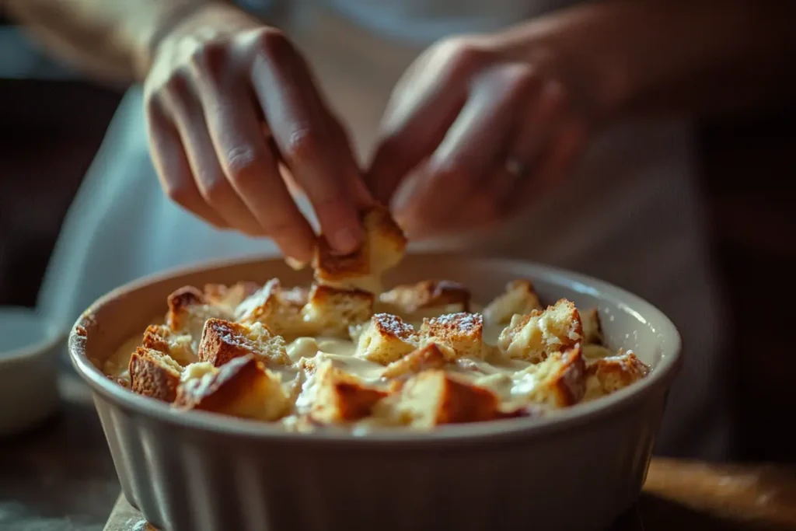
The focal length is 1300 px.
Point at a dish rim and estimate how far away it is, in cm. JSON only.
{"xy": [398, 433], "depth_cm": 45.4}
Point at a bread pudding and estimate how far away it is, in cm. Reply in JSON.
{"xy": [370, 351], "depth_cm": 56.9}
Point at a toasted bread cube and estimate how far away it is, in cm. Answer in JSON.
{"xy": [236, 391], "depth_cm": 49.9}
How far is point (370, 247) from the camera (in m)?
0.655
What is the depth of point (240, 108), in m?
0.636
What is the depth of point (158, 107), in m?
0.672
